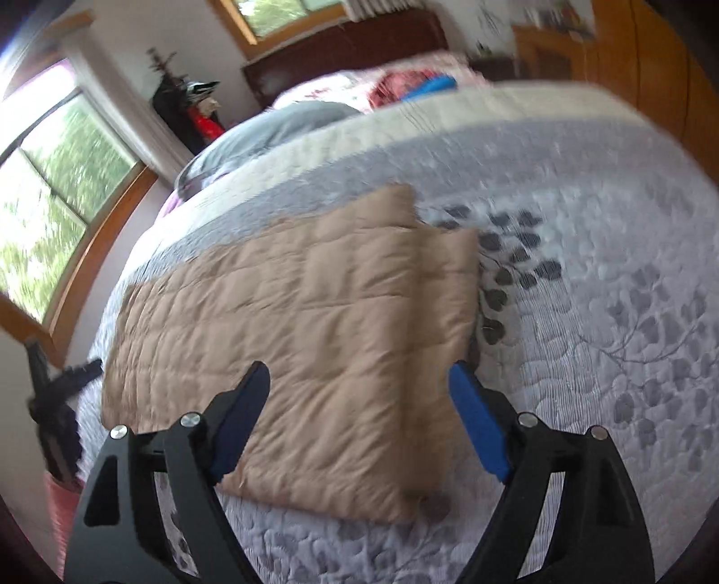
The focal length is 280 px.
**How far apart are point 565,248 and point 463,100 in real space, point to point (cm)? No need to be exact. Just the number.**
38

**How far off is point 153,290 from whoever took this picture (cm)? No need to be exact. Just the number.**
35

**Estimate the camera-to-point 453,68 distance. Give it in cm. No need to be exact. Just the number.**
128

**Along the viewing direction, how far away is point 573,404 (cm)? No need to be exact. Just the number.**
13

